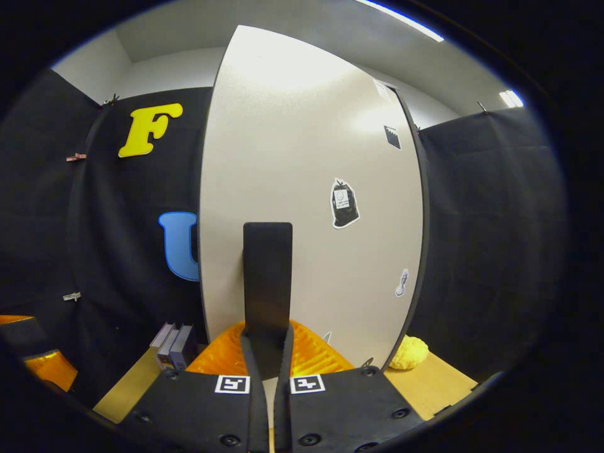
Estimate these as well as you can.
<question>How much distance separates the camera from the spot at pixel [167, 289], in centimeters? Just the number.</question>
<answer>61.0</answer>
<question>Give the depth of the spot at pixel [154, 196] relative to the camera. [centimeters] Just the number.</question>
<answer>59.7</answer>
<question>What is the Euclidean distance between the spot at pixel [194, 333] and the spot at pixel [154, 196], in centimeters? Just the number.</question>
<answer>57.1</answer>
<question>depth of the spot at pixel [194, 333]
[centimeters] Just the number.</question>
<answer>45.3</answer>
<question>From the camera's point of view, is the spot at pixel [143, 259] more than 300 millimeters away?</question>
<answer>Yes</answer>
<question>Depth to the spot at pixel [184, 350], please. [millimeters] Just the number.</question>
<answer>346</answer>
